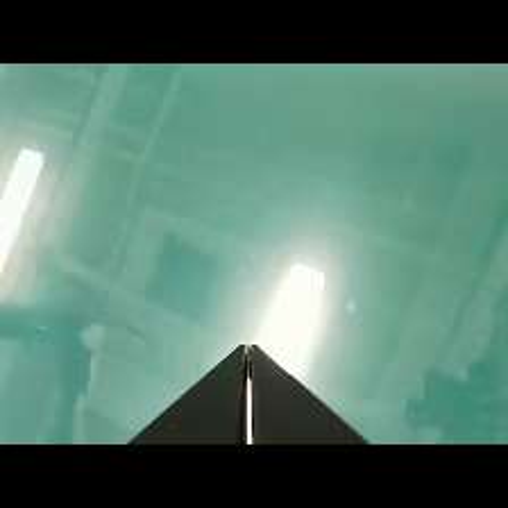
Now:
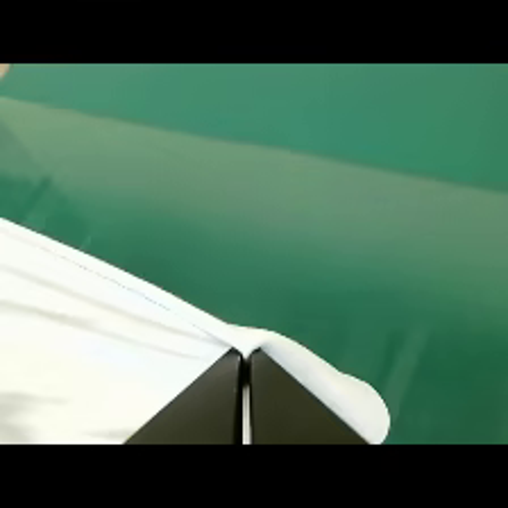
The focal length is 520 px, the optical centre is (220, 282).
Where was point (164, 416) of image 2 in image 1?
on the gripper
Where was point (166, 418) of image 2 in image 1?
on the gripper
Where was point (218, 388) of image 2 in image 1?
on the gripper
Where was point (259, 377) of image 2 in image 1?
on the gripper
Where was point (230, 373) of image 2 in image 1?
on the gripper
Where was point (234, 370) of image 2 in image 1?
on the gripper
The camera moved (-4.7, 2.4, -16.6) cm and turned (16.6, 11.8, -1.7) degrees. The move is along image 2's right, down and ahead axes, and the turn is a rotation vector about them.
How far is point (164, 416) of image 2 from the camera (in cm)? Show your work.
Match in image 1: it moves with the camera, so can't triangulate
Depth ≈ 11.6 cm
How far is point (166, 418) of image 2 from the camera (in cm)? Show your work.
Match in image 1: it moves with the camera, so can't triangulate
Depth ≈ 11.5 cm
